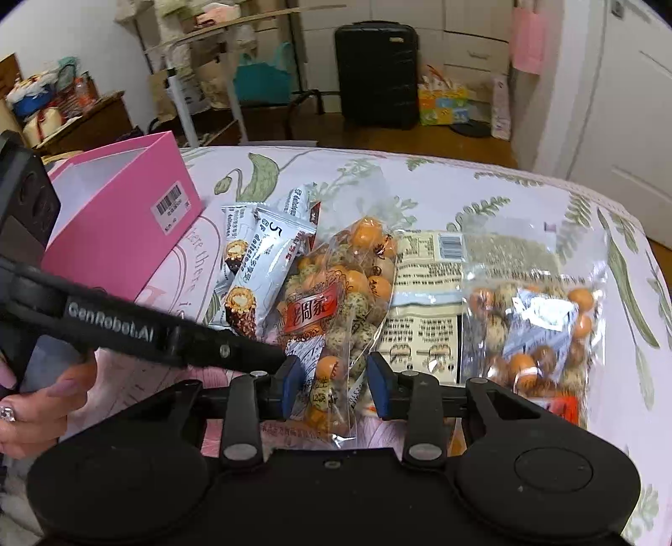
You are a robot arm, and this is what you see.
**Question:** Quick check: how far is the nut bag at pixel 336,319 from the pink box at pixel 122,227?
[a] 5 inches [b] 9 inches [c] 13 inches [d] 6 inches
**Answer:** b

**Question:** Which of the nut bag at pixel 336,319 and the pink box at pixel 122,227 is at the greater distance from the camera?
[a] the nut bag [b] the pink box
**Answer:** b

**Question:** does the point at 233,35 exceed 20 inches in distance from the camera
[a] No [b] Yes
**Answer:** b

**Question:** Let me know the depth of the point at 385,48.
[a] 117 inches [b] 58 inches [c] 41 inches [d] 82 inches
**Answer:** c

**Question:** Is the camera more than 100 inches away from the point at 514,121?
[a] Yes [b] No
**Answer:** b

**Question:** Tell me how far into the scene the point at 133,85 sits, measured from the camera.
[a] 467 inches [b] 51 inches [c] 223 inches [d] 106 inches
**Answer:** b

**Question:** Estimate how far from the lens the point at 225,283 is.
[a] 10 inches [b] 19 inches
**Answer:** a

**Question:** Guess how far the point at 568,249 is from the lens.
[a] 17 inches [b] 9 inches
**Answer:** b

